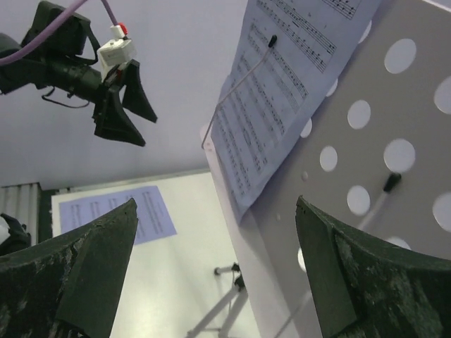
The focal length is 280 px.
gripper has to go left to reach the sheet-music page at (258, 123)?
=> No
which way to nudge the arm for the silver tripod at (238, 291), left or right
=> right
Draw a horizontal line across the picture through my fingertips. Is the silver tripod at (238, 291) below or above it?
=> Below
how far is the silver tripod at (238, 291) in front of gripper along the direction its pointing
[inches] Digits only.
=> 2.1
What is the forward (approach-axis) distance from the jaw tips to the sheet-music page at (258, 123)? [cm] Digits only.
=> 16.4
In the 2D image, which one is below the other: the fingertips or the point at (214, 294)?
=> The point at (214, 294)
